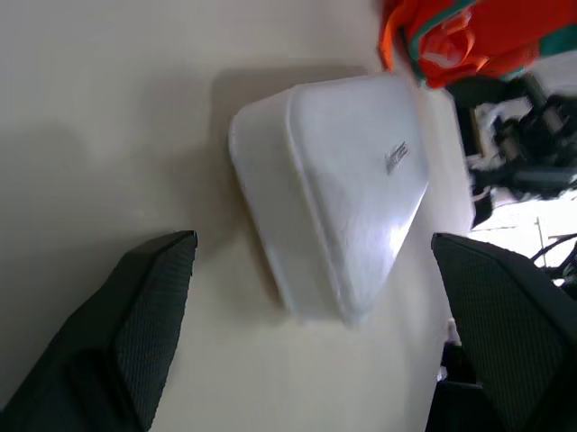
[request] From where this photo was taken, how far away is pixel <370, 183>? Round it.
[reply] 5 inches.
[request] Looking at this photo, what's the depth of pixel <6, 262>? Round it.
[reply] 3 inches.
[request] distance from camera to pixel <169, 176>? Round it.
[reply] 4 inches.
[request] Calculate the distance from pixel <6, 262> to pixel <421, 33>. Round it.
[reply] 13 inches.
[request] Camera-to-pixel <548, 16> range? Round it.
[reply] 13 inches.
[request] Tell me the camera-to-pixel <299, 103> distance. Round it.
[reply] 4 inches.
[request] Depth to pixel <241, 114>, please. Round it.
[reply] 4 inches.
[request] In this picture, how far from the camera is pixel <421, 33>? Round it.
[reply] 12 inches.
